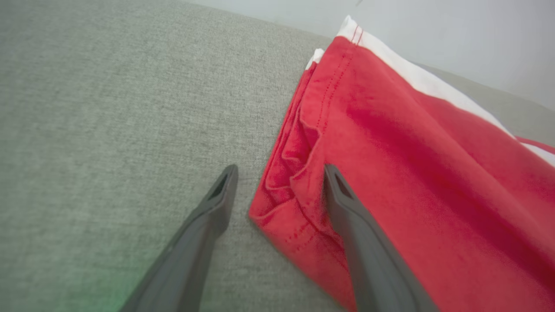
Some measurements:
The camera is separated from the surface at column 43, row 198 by 76 mm.
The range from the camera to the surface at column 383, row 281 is 59 mm.
